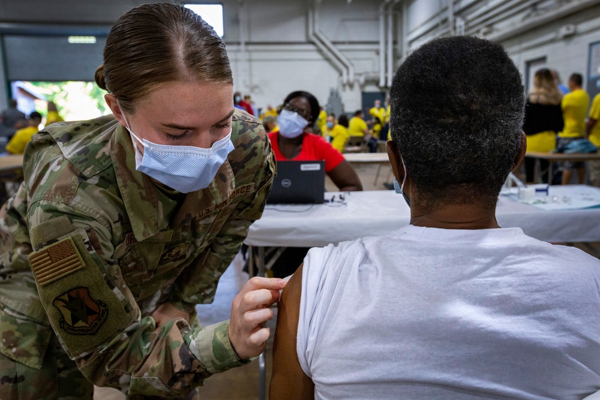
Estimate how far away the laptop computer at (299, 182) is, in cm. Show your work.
Edges: (272, 182), (324, 182)
Actual span ≈ 25.6 cm
Apparent span = 324 - 272 = 52 px
Focal length ≈ 450 px
Depth = focal length × actual span / apparent span = 450 × 25.6 / 52 = 221.5 cm
